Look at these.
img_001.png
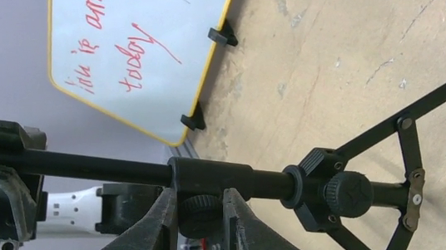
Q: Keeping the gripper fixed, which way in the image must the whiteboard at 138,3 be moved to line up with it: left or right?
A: Right
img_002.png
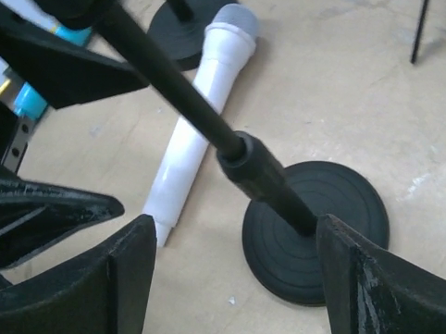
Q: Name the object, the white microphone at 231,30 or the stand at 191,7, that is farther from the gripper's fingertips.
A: The stand
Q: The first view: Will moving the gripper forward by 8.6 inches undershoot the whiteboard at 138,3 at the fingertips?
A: Yes
